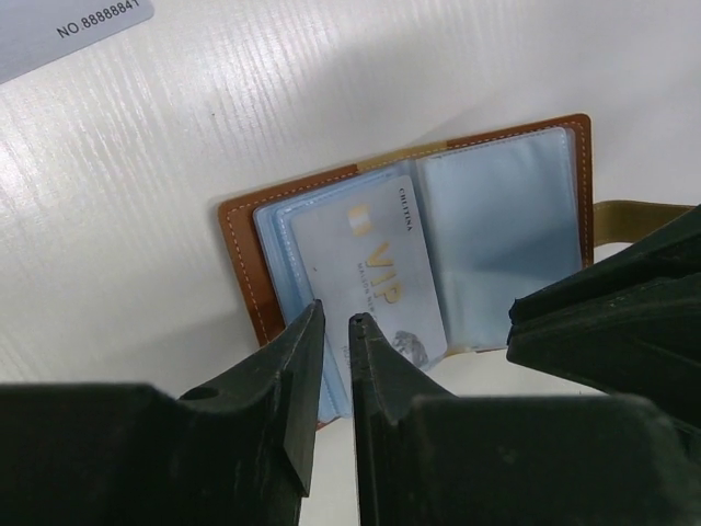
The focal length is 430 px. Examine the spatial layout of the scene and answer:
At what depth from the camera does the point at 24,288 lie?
131 mm

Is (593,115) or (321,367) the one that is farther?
(593,115)

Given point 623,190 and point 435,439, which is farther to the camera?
point 623,190

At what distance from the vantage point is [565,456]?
3.1 centimetres

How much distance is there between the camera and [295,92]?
15.7 centimetres

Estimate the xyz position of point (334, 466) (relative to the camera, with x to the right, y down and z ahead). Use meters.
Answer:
(-0.009, 0.093, 0.202)

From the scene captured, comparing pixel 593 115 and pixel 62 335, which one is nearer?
pixel 62 335

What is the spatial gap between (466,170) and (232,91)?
3.75 inches

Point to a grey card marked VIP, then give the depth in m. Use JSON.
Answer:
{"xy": [377, 269], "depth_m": 0.179}

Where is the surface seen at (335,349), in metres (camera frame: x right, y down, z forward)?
(-0.007, 0.033, 0.178)

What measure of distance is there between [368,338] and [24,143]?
0.115 m

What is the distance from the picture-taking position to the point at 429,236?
0.612 feet

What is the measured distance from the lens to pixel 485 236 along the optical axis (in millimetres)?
185

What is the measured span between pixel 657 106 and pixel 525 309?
0.199 meters

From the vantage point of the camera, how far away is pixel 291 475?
0.290 feet

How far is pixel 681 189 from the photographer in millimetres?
291

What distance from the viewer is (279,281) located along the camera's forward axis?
0.161m

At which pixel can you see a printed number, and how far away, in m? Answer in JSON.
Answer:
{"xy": [101, 18], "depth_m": 0.126}

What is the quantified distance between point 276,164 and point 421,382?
0.105m

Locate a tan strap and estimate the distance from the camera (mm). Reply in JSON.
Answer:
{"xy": [642, 218], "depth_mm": 188}
